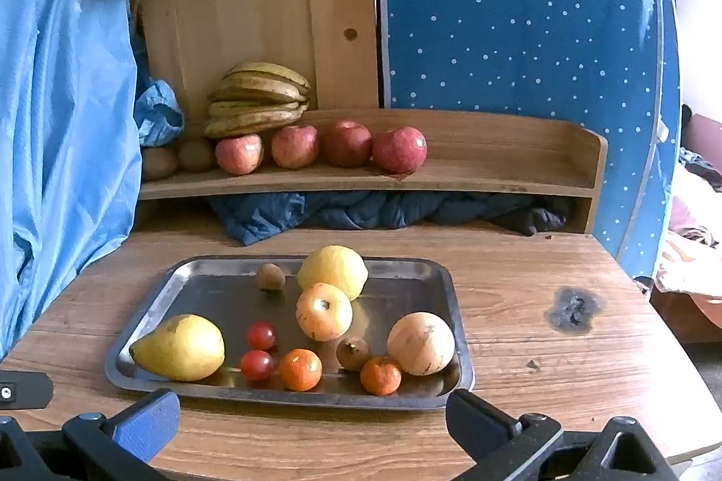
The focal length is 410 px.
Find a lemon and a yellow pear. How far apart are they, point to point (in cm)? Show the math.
Lemon: at (333, 272), depth ≈ 36.4 cm
Yellow pear: at (181, 347), depth ≈ 29.4 cm
Difference in the image plane ≈ 12.9 cm
Depth difference = 36.4 - 29.4 = 7.0 cm
Distance = √(difference in the image plane² + depth difference²) = √(12.9² + 7.0²) = 14.7 cm
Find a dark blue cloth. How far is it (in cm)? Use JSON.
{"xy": [363, 214], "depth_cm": 51.6}
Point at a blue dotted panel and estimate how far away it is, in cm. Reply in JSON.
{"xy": [518, 24], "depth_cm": 42.2}
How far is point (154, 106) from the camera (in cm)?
51.0
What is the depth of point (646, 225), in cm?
49.3
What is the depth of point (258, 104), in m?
0.506
